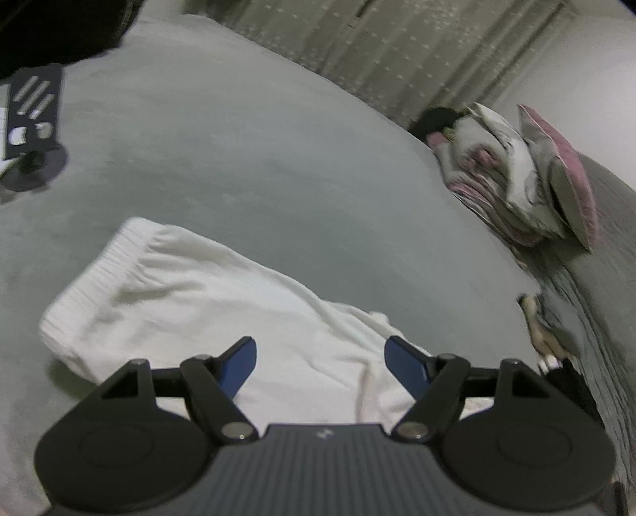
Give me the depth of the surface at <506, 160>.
Around 91 centimeters
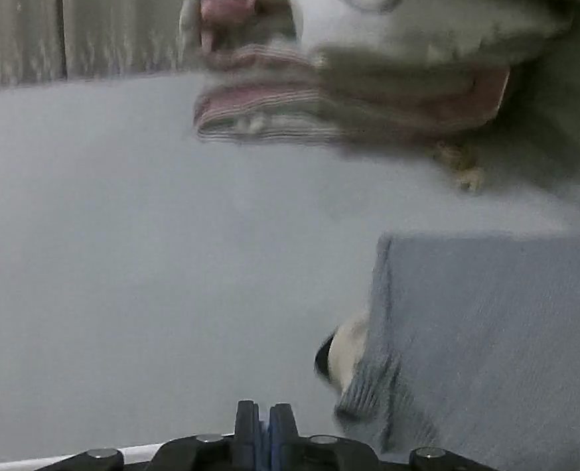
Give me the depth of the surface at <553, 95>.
Around 61 centimeters
